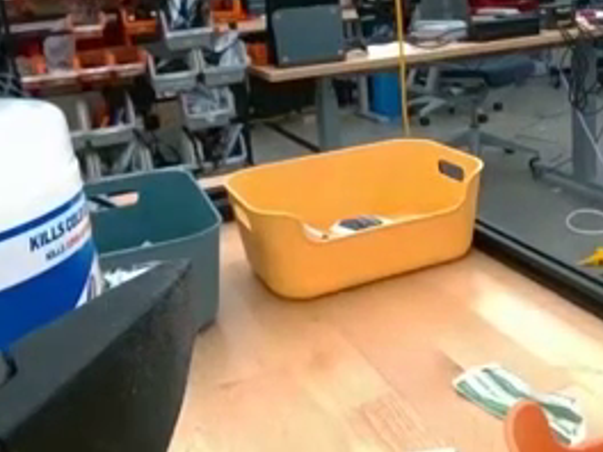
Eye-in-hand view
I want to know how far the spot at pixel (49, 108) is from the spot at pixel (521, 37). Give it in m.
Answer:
2.57 m or so.
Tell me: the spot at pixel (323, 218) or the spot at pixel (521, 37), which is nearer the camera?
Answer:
The spot at pixel (323, 218) is closer.
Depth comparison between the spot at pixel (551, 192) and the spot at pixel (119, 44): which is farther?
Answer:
The spot at pixel (551, 192) is deeper.
